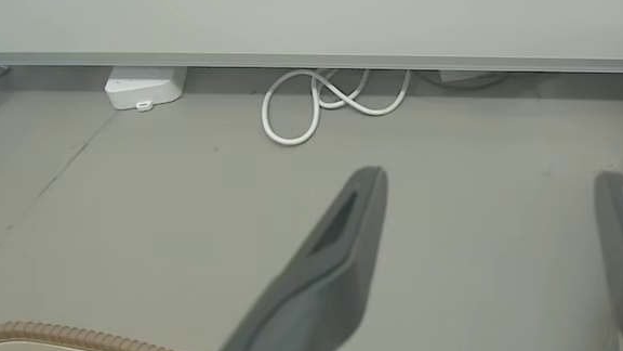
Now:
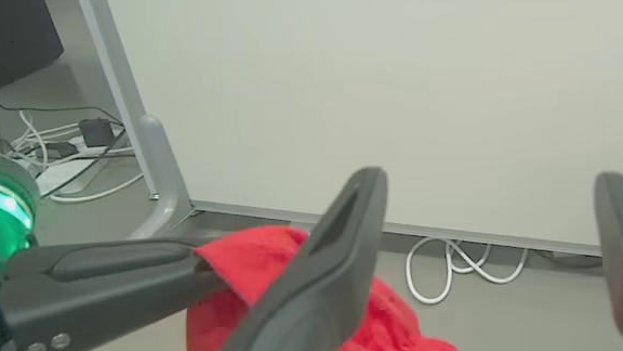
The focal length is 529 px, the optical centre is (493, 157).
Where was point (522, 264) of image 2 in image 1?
[405, 91]
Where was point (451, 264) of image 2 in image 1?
[318, 100]
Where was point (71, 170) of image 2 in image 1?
out of view
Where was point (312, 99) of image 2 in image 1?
out of view
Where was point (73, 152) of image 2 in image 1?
out of view
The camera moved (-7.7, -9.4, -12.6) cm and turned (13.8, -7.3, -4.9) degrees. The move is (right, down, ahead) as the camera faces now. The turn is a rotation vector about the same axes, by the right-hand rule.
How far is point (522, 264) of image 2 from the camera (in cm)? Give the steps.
In image 1: (405, 91)
Lens distortion: small
Without the rotation = (405, 91) rotated by (-13.8, 7.3, 4.9) degrees = (474, 215)
Disparity in y = 215 - 264 = -49 px
Pixels from centre = 215 - 157 = 58 px
Depth = (focal length * move down - pixels from centre * move ahead) / disparity = (529 * (-9.4) - 58 * (-12.6)) / (-49) = (-4972.6 - (-730.8)) / (-49) = -4241.8 / (-49) = 86.6 cm
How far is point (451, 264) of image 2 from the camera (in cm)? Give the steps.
In image 1: (318, 100)
Lens distortion: small
Without the rotation = (318, 100) rotated by (-13.8, 7.3, 4.9) degrees = (390, 216)
Disparity in x = 390 - 451 = -61 px
Pixels from centre = 390 - 493 = -103 px
Depth = (focal length * move right - pixels from centre * move ahead) / disparity = (529 * (-7.7) - (-103) * (-12.6)) / (-61) = (-4073.3 - 1297.8) / (-61) = -5371.1 / (-61) = 88.1 cm
